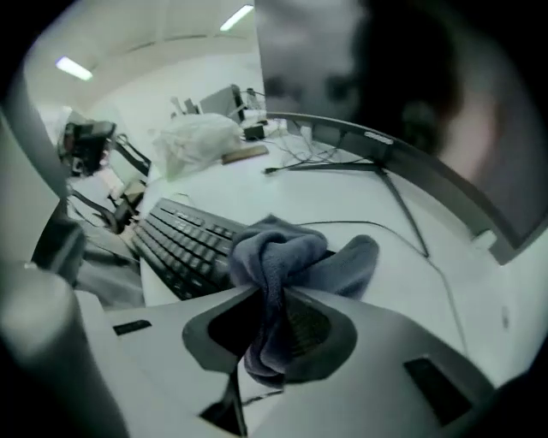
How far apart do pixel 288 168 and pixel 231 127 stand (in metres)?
0.255

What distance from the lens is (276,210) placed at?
0.228 m

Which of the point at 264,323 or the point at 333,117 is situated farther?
the point at 333,117

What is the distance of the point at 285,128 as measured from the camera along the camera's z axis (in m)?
0.463

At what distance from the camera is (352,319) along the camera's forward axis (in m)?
0.049

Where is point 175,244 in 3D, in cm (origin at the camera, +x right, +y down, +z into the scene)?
(-16.4, 3.8, 18.3)

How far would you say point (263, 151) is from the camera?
372mm

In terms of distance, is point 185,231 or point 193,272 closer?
point 193,272

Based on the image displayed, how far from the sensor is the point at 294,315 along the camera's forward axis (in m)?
0.083

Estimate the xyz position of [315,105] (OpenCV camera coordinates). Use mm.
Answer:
(80, -229, 198)

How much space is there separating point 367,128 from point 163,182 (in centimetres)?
57.9

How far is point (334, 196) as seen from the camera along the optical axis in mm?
232

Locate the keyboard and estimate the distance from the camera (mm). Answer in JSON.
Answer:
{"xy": [185, 243], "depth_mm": 181}

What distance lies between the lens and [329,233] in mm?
187

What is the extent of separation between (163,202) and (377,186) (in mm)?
506

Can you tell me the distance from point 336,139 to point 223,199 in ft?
1.180

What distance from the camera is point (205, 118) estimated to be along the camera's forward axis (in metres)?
0.318

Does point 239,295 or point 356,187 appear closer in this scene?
point 239,295
